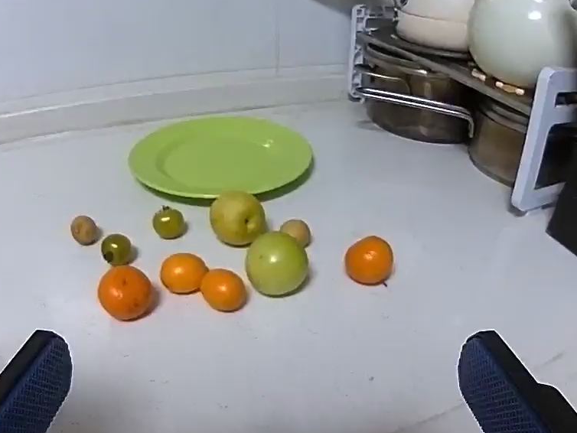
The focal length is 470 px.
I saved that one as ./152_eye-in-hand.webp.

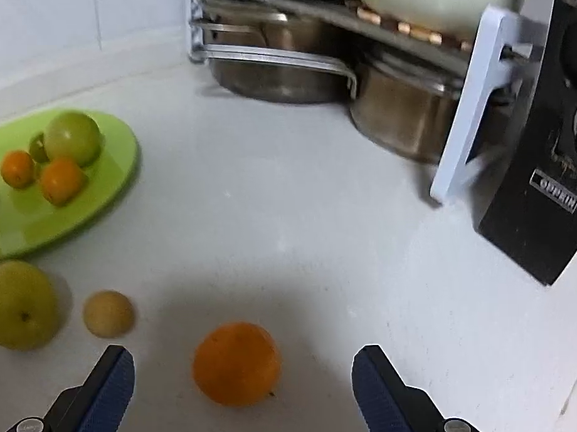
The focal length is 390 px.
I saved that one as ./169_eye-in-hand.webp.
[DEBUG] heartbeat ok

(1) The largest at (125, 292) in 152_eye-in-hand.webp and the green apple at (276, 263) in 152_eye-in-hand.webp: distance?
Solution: The estimated distance from the green apple at (276, 263) in 152_eye-in-hand.webp to the largest at (125, 292) in 152_eye-in-hand.webp is 4.6 in.
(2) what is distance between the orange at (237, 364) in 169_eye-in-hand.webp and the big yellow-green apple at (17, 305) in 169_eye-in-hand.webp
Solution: The vector from the orange at (237, 364) in 169_eye-in-hand.webp to the big yellow-green apple at (17, 305) in 169_eye-in-hand.webp has a length of 4.6 in.
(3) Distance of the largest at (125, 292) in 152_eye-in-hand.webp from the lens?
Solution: Looking through the camera, the largest at (125, 292) in 152_eye-in-hand.webp is about 13.2 in away.
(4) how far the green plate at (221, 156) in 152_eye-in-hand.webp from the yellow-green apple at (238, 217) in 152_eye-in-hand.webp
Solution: The distance from the green plate at (221, 156) in 152_eye-in-hand.webp to the yellow-green apple at (238, 217) in 152_eye-in-hand.webp is 7.7 in.
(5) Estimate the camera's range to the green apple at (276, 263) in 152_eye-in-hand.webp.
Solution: The camera is separated from the green apple at (276, 263) in 152_eye-in-hand.webp by 14.0 in.
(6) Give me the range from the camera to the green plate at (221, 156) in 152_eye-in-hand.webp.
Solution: The green plate at (221, 156) in 152_eye-in-hand.webp is at a depth of 23.5 in.
